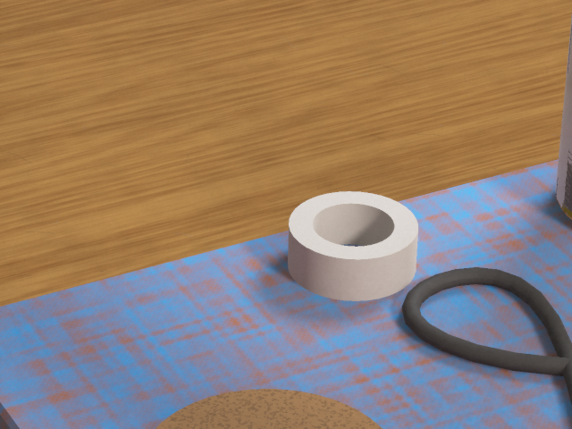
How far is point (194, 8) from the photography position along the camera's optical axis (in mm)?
2518

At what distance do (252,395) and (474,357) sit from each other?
0.086 meters

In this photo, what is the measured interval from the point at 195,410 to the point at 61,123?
1.455 m

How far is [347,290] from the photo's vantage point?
0.937 meters

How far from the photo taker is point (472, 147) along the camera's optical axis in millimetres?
2283

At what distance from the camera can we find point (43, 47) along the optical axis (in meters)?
2.436

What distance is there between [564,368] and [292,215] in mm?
129

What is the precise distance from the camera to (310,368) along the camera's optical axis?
90.0cm

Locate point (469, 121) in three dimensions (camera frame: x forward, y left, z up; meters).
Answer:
(2.326, -0.175, 0.089)

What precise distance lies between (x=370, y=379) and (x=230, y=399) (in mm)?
55

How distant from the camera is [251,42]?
2456 mm

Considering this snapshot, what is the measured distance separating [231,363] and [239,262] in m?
0.070

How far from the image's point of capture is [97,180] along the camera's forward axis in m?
2.216

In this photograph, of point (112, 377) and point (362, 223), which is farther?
point (362, 223)

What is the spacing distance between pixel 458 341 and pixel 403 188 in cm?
131.4

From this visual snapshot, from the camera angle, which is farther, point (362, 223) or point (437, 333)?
point (362, 223)

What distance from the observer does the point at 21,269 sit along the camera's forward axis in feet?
6.846

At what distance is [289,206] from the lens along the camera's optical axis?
7.171 ft

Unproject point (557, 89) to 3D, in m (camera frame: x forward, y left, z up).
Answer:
(2.384, -0.265, 0.122)

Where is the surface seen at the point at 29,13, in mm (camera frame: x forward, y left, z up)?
(2499, 262, 206)

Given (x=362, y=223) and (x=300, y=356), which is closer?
(x=300, y=356)
